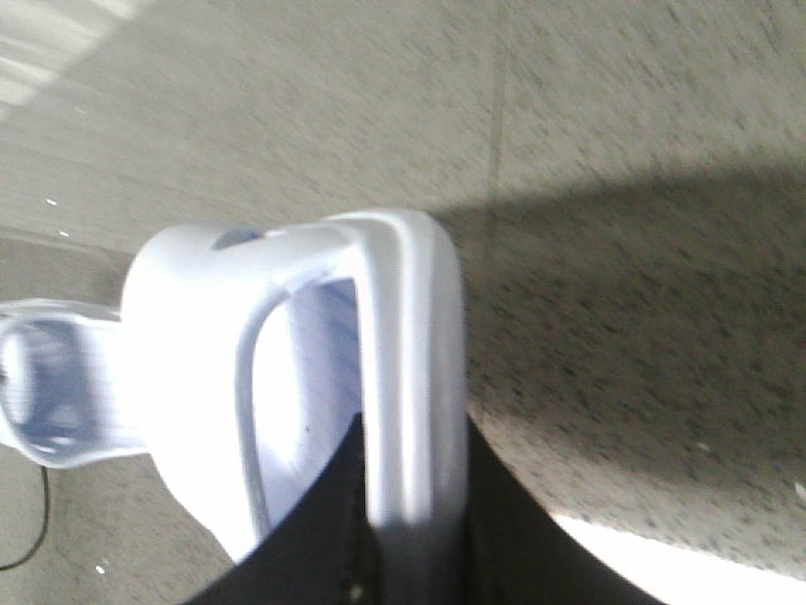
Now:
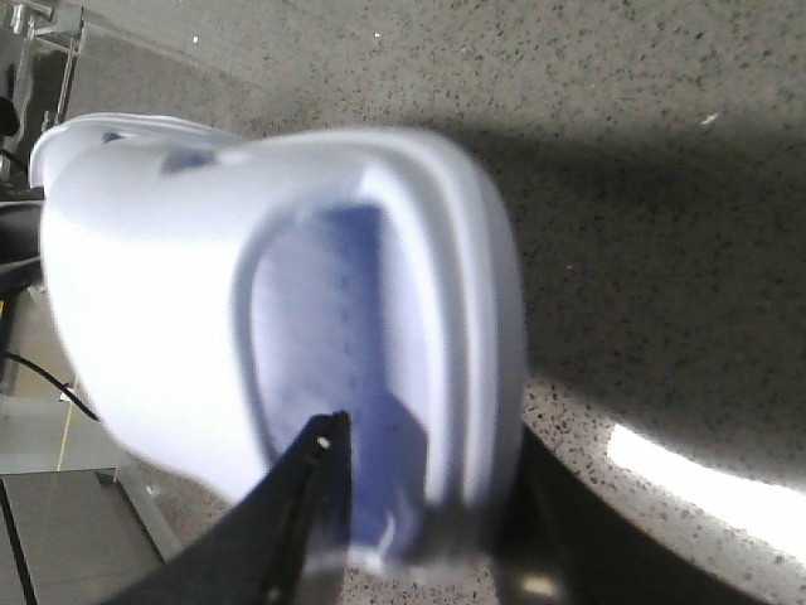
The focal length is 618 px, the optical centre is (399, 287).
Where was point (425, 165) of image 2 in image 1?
moved
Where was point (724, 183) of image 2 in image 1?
hidden
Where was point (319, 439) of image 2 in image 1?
on the gripper
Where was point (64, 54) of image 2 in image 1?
out of view
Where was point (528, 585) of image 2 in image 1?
on the gripper
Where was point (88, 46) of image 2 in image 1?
out of view
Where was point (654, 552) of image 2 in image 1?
on the gripper
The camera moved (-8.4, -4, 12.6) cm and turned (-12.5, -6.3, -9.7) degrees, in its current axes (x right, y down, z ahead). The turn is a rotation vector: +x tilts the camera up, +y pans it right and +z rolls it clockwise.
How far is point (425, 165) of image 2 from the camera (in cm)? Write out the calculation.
In image 1: it moved, so can't triangulate
Depth by eye ≈ 10.8 cm
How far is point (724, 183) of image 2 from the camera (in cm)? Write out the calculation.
In image 1: hidden, so can't triangulate
Depth by eye ≈ 21.2 cm
